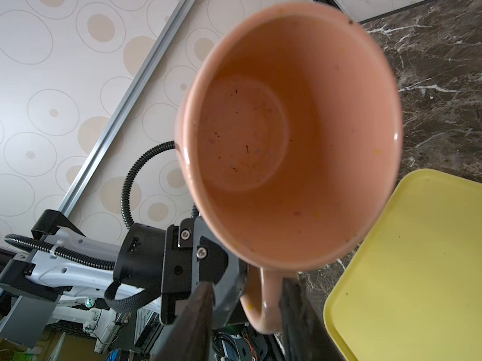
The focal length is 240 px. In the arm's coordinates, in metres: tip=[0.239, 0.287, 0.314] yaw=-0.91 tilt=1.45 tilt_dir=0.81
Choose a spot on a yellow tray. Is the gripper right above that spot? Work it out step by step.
Yellow tray: at (462, 288)
Where the gripper would land: (262, 298)
Gap right in the picture ≈ 0.020 m
Gap up in the picture ≈ 0.081 m
Picture right, in the arm's axes = (cos(yaw), sin(yaw)) = (cos(-0.91), sin(-0.91)) = (0.614, -0.790)
Picture up, in the arm's axes = (-sin(yaw), cos(yaw)) = (0.790, 0.614)
Move = gap right × picture right + gap up × picture up = 0.020 × (0.614, -0.790) + 0.081 × (0.790, 0.614) = (0.076, 0.034) m
New position = tip + move = (0.239, 0.287) + (0.076, 0.034) = (0.315, 0.321) m
Length of the move = √(0.076² + 0.034²) = 0.083 m
Lined up (within 0.02 m)? 0.083 ≥ 0.02, so no
